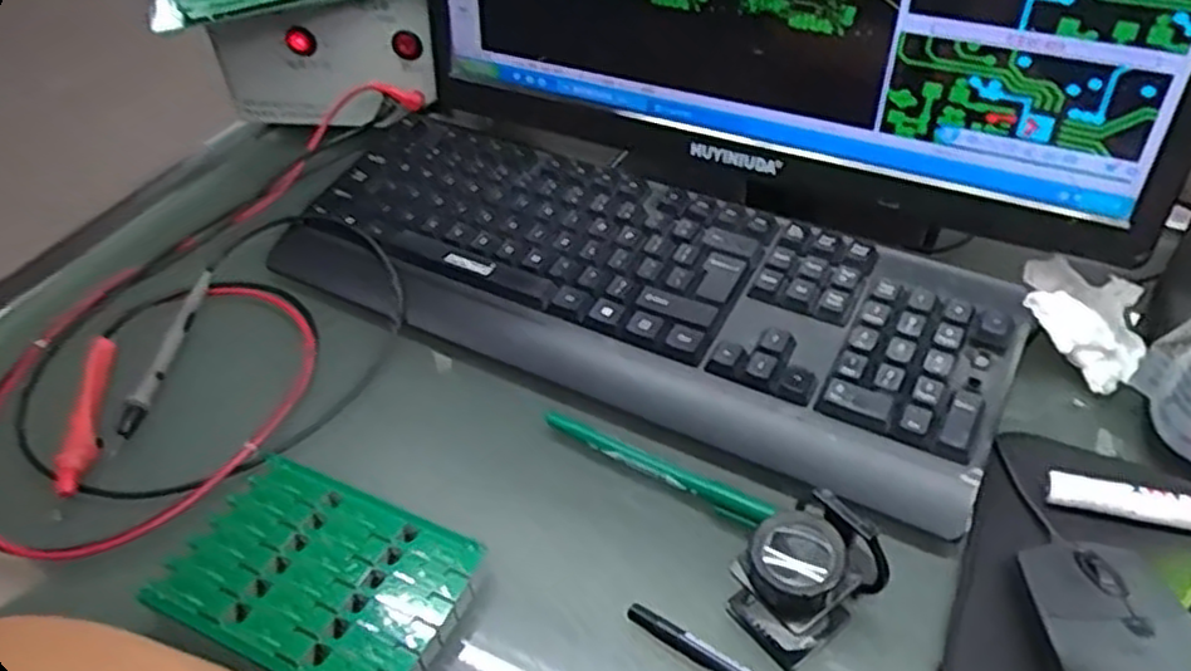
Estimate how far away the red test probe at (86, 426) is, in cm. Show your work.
Opposite edges: (112, 340), (62, 497)
True span ≈ 8.8 cm
Apparent span = sqrt((112 - 62)^2 + (497 - 340)^2) = 165 px
Focal length ≈ 870 px
Distance from the camera = focal length * true span / apparent span = 870 * 8.8 / 165 = 46.4 cm
